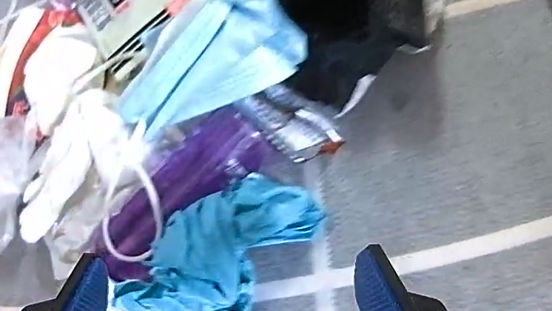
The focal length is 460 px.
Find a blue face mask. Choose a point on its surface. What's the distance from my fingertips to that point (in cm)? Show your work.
Where the fingertips would meet: at (238, 268), depth ≈ 12.9 cm
Blue face mask: at (230, 44), depth ≈ 16.6 cm
Ahead = object depth - fingertip depth = 16.6 - 12.9 = 3.7 cm
Right of the fingertips ≈ -0.3 cm
Down from the fingertips ≈ -7.3 cm
Distance = sqrt(ahead^2 + right^2 + down^2) = sqrt(3.7^2 + (-0.3)^2 + (-7.3)^2) = 8.2 cm
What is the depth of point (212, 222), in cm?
15.4
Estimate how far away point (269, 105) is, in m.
0.188
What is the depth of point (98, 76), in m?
0.252
